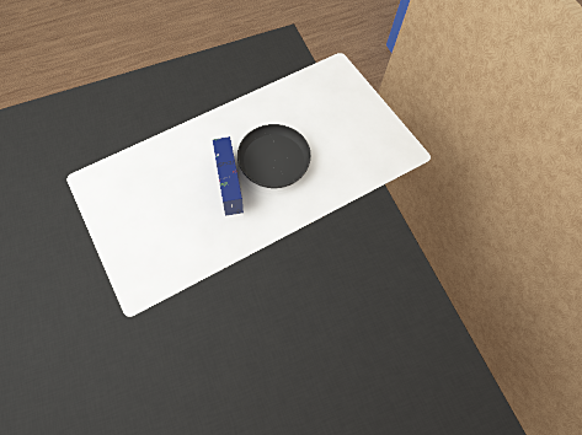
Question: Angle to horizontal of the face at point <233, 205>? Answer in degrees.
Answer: Approx. 89°

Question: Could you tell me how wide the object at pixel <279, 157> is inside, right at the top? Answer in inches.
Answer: Approx. 4.6 inches

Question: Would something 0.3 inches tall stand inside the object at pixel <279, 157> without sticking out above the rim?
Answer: Yes

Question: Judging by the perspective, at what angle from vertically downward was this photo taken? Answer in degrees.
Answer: Approx. 25°

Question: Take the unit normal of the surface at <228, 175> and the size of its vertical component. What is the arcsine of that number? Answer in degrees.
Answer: Approx. 90°

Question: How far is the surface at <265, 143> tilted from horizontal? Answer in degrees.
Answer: Approx. 1°

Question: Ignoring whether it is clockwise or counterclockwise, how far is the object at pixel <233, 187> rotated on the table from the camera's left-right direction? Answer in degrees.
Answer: Approx. 78°

